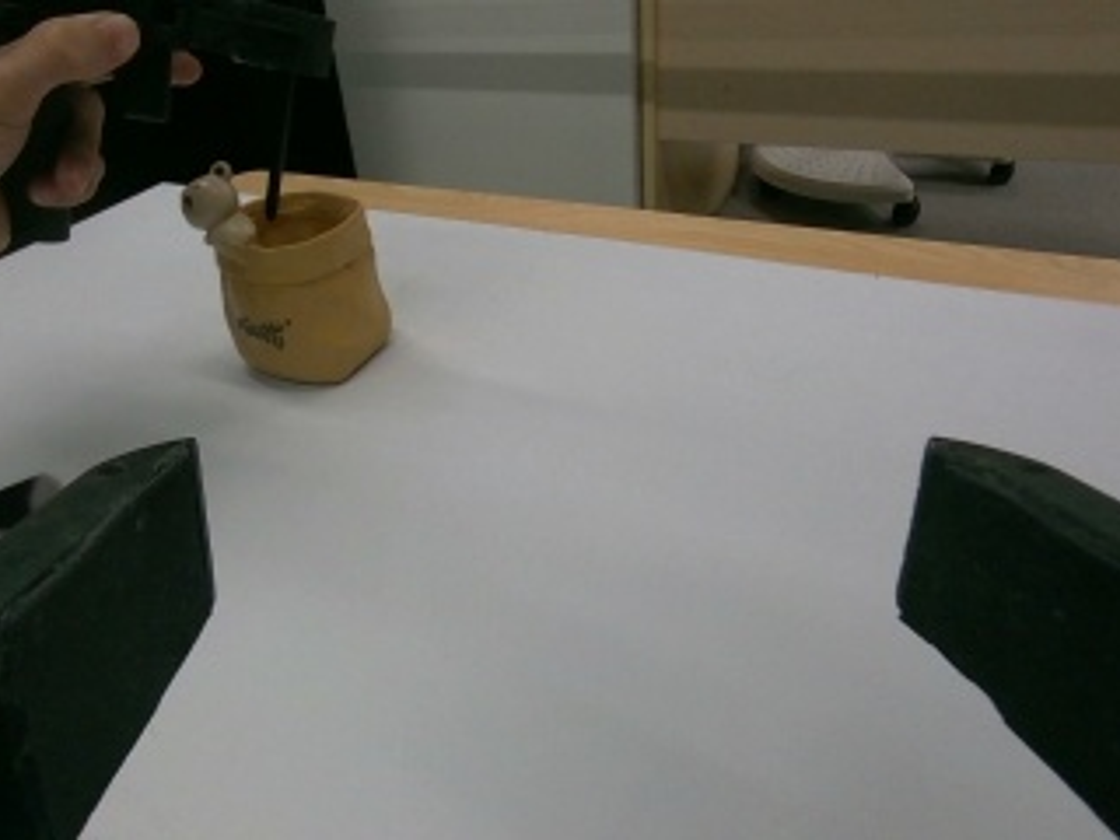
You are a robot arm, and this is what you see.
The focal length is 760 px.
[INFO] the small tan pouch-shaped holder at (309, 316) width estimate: 3 inches
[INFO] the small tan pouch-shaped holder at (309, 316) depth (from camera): 14 inches
